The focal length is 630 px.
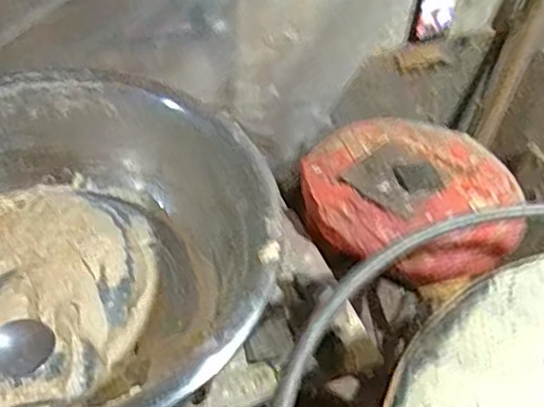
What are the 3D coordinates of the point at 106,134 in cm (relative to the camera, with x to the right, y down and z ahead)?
(-26.1, -10.9, 97.4)

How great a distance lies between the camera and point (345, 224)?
952mm

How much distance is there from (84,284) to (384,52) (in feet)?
2.270

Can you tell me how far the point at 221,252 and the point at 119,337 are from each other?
0.596ft

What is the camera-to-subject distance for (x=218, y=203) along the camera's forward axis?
903mm

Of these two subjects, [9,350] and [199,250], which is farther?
[199,250]

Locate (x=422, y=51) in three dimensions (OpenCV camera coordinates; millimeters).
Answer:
(285, -293, 1246)

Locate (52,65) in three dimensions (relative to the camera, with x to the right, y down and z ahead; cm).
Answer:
(-34.4, -21.6, 95.5)

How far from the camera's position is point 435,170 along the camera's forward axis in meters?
1.010

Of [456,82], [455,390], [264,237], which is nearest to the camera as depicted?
[455,390]

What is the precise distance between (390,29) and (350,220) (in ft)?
1.308

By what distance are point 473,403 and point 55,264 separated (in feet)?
1.873

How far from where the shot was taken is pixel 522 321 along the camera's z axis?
66.1cm

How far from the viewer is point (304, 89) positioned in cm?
115.1

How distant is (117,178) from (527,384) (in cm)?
65.2

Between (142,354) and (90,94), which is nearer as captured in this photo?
(142,354)

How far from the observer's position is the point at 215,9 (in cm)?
103.7

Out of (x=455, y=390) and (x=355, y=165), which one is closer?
(x=455, y=390)

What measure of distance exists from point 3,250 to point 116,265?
16.6 centimetres

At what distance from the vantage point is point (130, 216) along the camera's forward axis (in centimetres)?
99.4

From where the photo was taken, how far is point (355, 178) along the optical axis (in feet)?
3.246

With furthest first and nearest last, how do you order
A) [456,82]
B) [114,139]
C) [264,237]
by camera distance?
[456,82] → [114,139] → [264,237]

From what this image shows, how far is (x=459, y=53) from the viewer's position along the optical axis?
1.288 m
